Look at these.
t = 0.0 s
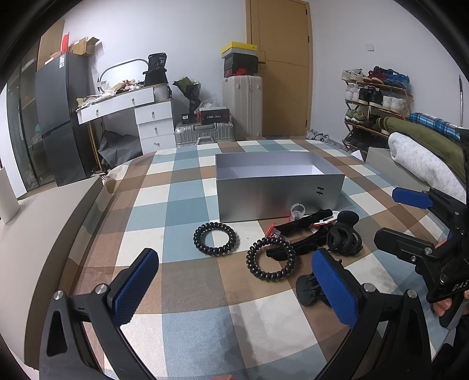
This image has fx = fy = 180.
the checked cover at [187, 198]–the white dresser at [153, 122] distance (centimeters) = 143.8
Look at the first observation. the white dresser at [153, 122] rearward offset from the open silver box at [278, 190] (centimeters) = 116.0
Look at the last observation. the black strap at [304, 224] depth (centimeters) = 21.7
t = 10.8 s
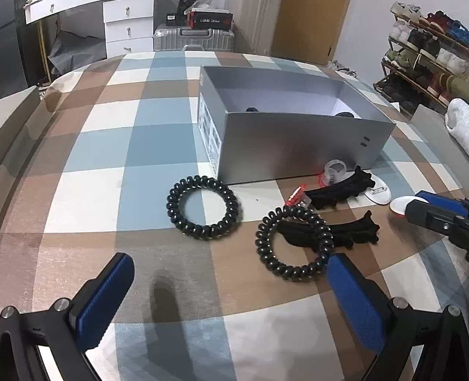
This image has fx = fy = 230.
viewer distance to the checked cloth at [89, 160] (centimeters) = 17.6
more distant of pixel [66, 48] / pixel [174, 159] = pixel [66, 48]
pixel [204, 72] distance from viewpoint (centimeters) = 18.5
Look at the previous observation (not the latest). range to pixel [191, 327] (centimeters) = 12.4
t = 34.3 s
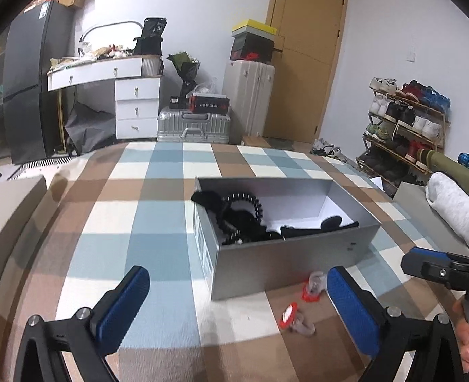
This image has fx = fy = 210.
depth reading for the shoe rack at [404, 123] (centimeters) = 98.6
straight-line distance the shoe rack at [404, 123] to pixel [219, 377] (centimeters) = 155.1
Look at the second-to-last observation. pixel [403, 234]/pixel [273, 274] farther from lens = pixel [403, 234]
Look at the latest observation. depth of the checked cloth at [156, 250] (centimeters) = 19.4
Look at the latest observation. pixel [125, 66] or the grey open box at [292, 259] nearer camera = grey open box at [292, 259]
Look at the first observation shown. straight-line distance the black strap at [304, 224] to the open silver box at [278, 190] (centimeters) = 5.5
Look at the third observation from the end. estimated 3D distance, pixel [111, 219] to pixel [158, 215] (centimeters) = 8.6
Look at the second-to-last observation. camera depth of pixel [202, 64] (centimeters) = 36.3
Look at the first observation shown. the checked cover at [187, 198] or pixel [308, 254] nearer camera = pixel [308, 254]
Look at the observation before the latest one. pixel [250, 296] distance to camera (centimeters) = 12.5
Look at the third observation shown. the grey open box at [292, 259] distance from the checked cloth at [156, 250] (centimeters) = 13.1
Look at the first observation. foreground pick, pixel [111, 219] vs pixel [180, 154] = pixel [111, 219]
